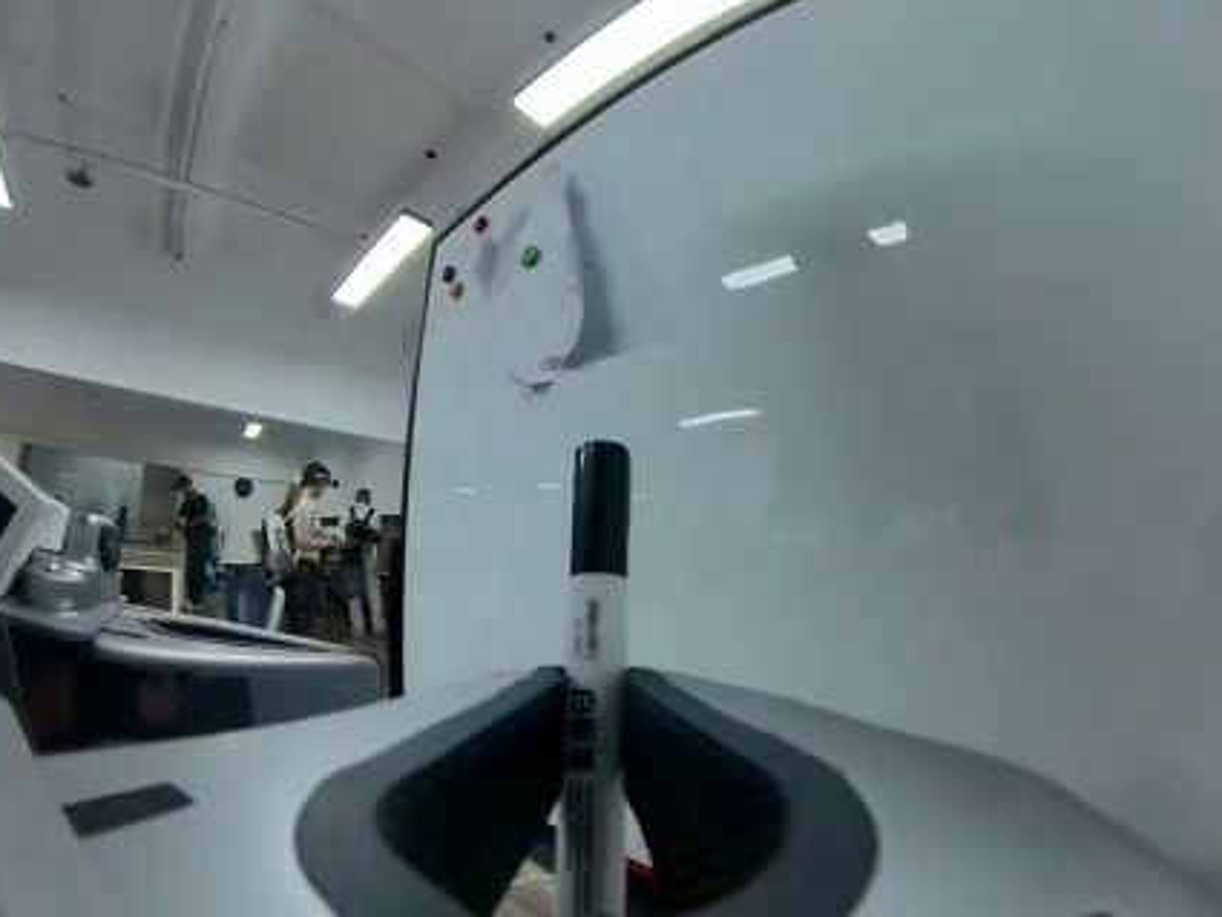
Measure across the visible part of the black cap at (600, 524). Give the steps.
Real size: about 3.7 cm
Opposite edges: (598, 572), (605, 440)
Size in pixels = sqrt((605 - 598)^2 + (572 - 440)^2) = 132 px
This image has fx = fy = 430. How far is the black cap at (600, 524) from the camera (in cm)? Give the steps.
Depth = focal length * real size / size in pixels = 430 * 3.7 / 132 = 12.1 cm
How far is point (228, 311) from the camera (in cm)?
265.8
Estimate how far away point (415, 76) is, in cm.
160.3
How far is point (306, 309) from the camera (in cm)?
309.0
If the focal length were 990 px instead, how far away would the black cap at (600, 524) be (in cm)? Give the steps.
Depth = focal length * real size / size in pixels = 990 * 3.7 / 132 = 27.8 cm
